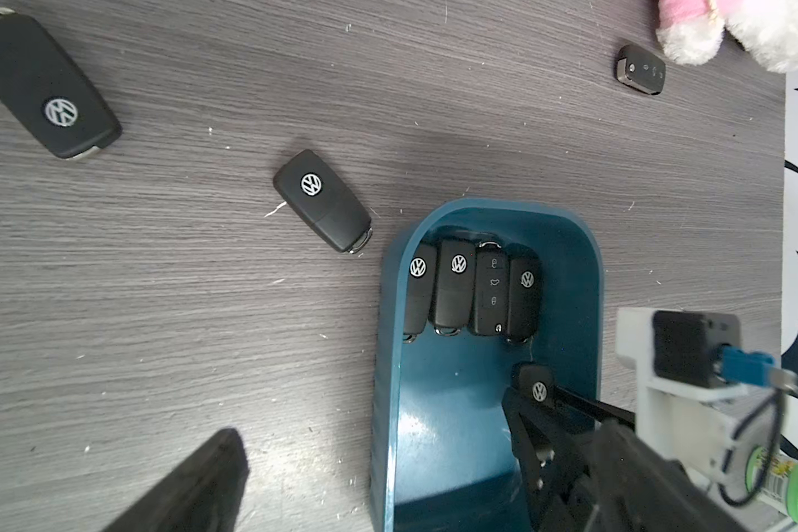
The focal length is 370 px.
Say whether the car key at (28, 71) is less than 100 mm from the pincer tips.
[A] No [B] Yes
[A]
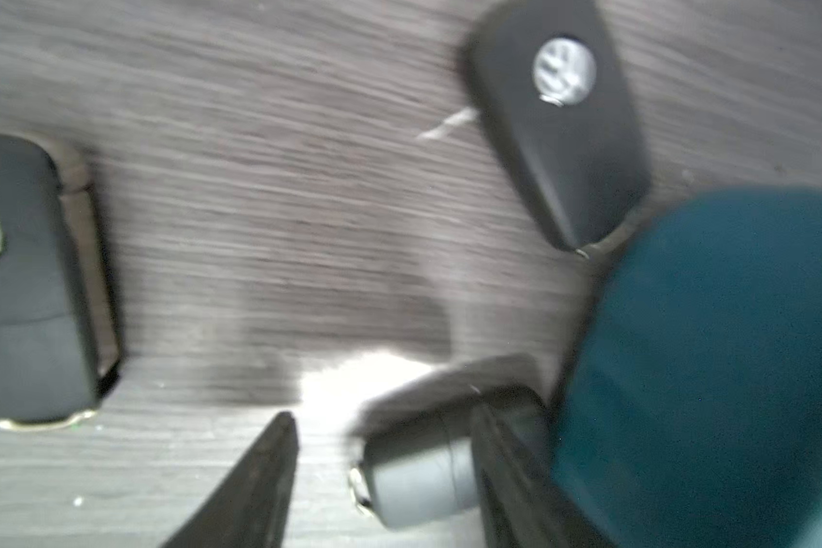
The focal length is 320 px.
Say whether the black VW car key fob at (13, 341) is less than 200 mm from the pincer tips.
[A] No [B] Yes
[B]
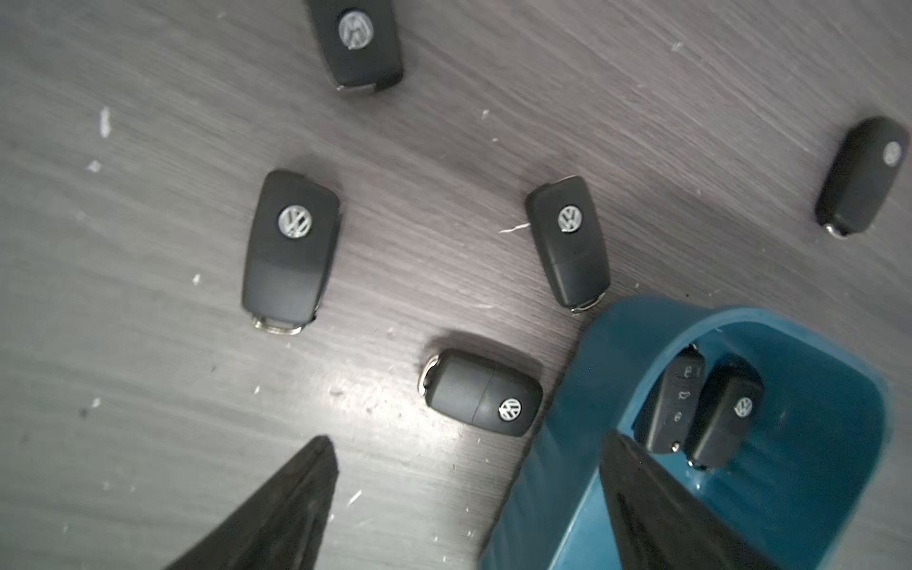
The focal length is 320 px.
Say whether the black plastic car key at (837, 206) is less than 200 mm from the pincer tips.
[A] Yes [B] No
[B]
